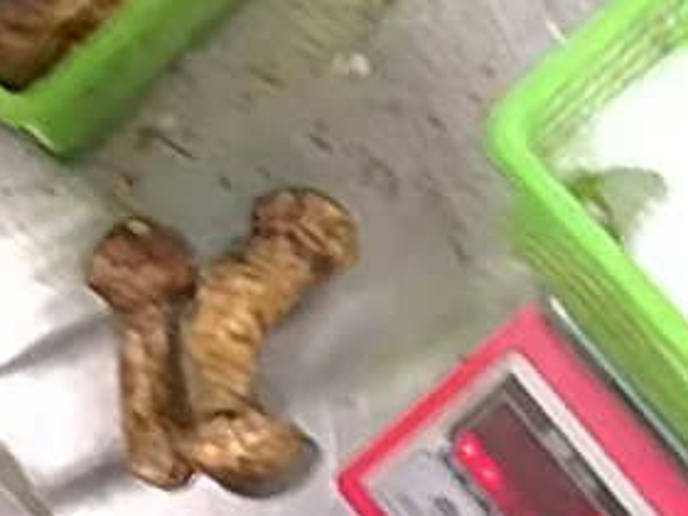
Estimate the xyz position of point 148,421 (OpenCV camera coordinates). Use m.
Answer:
(-0.073, 0.061, 0.531)

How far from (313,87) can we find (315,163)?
34 millimetres

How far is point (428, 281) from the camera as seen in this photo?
569 millimetres

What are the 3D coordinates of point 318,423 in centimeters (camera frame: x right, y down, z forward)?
(-1.0, 6.5, 55.2)

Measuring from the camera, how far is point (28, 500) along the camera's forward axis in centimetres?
54.1

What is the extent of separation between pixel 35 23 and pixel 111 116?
0.261 ft

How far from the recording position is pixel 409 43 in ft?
1.965

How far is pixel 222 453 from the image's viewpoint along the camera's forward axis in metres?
0.512

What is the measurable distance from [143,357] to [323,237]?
8.2 cm

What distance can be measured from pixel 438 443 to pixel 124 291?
0.133m

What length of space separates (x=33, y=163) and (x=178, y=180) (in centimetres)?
5.9

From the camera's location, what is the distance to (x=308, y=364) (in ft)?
1.845

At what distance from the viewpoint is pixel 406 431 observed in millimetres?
508

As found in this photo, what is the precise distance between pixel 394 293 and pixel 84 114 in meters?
0.143

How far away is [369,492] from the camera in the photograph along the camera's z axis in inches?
20.30

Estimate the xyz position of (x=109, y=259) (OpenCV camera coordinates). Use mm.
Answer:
(-90, 0, 542)

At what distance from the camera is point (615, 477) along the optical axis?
482 millimetres

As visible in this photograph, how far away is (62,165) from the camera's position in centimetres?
57.2
